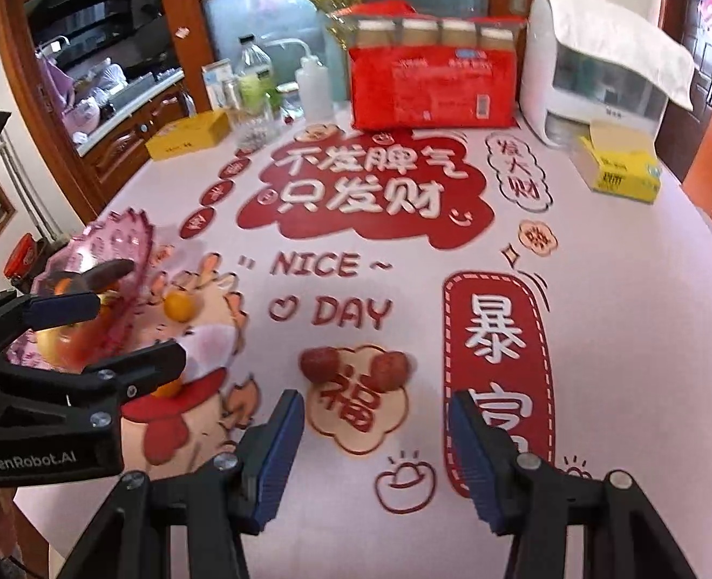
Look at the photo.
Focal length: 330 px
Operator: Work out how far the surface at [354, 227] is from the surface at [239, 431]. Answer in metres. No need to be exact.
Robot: 0.24 metres
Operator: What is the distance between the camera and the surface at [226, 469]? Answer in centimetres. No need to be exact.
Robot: 7 centimetres
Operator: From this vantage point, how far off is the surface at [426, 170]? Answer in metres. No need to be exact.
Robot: 0.43 metres
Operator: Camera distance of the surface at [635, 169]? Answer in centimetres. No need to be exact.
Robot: 33 centimetres
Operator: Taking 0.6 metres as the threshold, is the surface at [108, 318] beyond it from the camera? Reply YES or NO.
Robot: NO
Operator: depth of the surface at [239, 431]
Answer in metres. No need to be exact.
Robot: 0.24 metres
